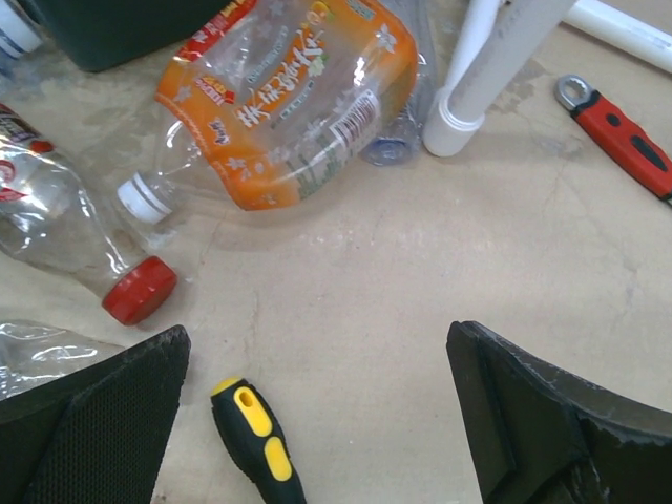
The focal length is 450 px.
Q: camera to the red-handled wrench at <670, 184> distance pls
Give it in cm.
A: The depth is 36.4 cm.
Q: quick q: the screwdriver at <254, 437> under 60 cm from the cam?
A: yes
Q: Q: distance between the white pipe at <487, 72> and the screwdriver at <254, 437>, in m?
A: They're about 0.244 m apart.
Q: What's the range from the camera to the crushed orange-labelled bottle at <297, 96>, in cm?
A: Maybe 27.3 cm.
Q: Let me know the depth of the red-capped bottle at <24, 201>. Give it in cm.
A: 24.4 cm.
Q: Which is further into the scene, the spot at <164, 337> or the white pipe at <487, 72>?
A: It would be the white pipe at <487, 72>.
